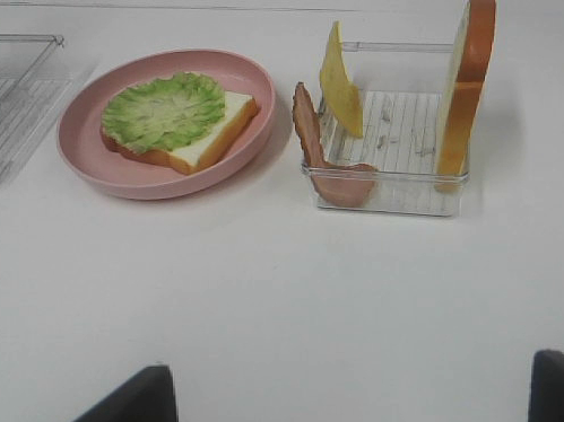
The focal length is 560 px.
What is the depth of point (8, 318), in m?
0.434
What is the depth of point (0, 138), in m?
0.575
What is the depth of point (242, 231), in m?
0.476
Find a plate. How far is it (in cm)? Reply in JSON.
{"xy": [122, 177], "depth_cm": 51.7}
